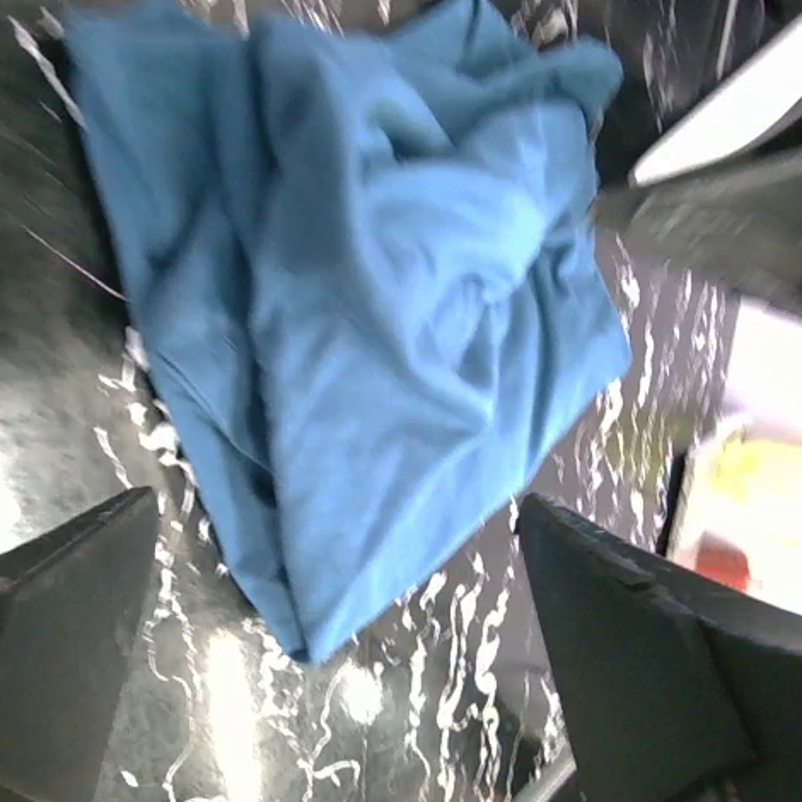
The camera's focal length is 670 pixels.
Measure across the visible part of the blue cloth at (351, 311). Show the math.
Physical size: about 21.7 cm
Edges: (343, 39), (361, 627)
Apparent size = sqrt((361 - 343)^2 + (627 - 39)^2) = 588 px
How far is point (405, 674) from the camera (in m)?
0.377
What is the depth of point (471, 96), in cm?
25.3
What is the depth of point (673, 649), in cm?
8.0
